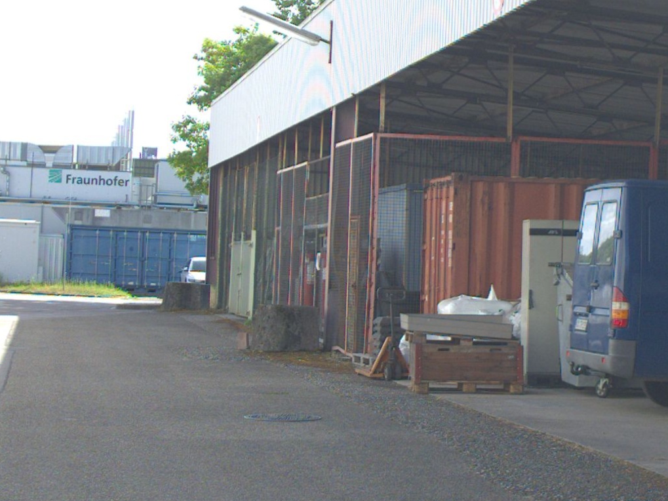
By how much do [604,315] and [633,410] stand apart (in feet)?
3.34

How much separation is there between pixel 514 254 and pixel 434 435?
10.0 metres

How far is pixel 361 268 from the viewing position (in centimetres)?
3524

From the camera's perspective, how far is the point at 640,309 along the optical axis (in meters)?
21.7

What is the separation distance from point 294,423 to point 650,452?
3.87 meters

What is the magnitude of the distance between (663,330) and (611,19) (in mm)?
12436

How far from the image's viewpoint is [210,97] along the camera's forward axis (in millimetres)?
72372

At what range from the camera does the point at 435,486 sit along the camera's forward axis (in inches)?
592

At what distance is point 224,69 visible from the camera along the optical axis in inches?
2860

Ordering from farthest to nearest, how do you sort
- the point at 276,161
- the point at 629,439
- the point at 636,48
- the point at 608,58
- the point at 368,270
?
the point at 276,161 → the point at 608,58 → the point at 636,48 → the point at 368,270 → the point at 629,439

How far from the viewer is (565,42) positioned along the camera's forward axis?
122 feet

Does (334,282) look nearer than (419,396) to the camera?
No

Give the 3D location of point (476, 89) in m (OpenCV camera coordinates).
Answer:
(2.98, -3.34, 46.98)

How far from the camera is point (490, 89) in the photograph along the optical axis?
48324mm

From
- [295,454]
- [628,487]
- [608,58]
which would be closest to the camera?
[628,487]

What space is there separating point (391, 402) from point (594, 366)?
85.8 inches

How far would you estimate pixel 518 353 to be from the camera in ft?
81.9

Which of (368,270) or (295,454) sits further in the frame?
(368,270)

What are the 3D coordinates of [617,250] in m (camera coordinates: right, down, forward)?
(2.84, 0.00, 22.51)

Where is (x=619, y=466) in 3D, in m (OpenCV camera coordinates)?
(2.09, 1.57, 16.46)

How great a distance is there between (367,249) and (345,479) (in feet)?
66.0

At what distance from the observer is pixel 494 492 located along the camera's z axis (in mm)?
14644

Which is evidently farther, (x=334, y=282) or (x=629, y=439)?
(x=334, y=282)
